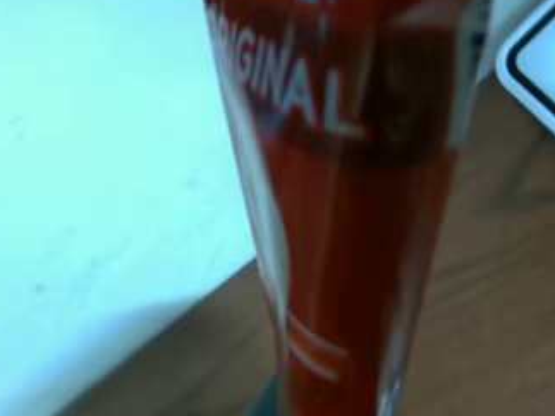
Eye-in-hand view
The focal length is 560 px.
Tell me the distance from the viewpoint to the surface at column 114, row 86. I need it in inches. 14.7 inches
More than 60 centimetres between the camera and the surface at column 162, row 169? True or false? false
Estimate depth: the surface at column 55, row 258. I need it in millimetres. 498 millimetres
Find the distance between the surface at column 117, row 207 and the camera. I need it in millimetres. 468 millimetres
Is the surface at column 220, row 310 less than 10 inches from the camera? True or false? false
